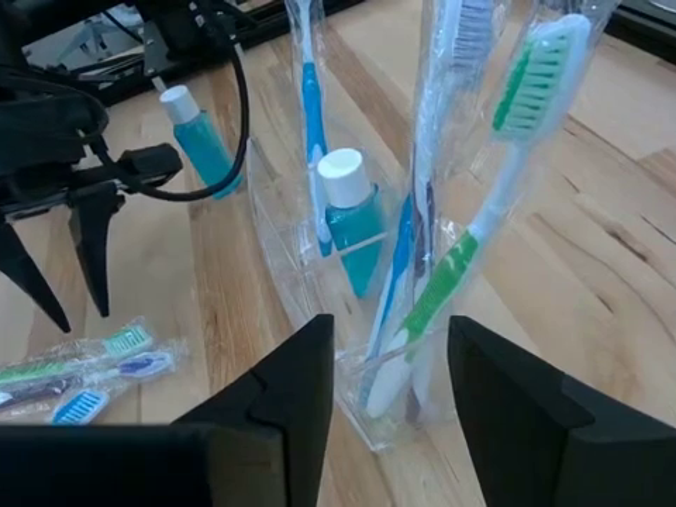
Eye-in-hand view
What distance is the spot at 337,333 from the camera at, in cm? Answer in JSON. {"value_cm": 27.2}
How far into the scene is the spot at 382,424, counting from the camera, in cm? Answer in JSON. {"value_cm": 23.0}
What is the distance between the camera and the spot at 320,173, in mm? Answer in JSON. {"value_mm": 219}
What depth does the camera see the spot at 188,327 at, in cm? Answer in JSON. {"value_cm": 30.7}
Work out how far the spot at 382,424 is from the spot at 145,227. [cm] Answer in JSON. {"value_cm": 27.2}
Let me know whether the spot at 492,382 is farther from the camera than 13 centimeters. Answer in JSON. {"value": false}
